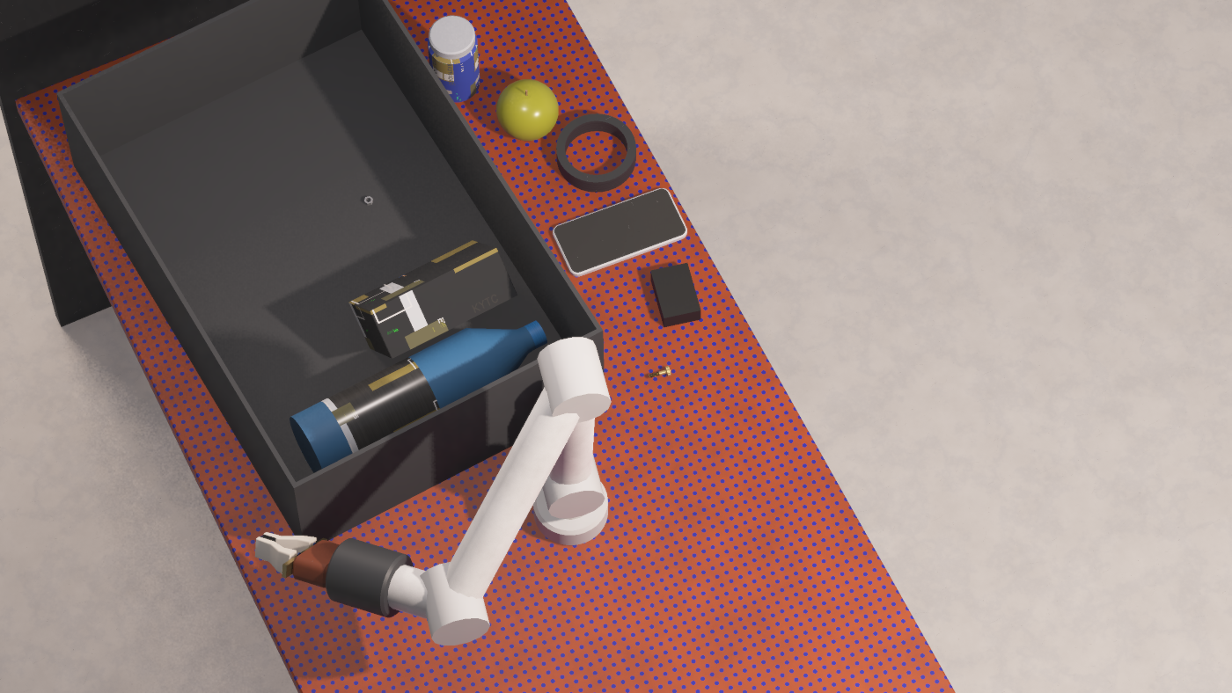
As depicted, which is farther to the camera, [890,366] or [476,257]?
[890,366]

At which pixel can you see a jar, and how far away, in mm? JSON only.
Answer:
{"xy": [455, 56], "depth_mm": 5031}

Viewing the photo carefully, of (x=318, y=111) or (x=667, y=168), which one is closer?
(x=318, y=111)

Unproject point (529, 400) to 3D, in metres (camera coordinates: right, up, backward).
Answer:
(-0.100, -0.062, -4.831)

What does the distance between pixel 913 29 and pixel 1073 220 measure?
37.6 centimetres

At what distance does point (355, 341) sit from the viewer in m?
4.97

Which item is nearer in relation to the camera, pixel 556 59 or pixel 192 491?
pixel 556 59

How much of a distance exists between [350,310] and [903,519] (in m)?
0.95

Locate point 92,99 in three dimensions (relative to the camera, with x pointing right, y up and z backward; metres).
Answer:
(-0.623, 0.294, -4.982)

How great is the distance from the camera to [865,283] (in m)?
5.75

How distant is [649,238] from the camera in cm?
502.6

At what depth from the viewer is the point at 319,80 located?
5140 mm

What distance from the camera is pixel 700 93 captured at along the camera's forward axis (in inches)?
231.92

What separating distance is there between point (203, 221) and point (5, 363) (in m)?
0.75

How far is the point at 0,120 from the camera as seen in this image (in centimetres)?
587.8

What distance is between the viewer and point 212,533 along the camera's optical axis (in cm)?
557.6

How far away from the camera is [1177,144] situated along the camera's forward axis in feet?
19.18

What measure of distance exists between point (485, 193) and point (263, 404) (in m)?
0.36
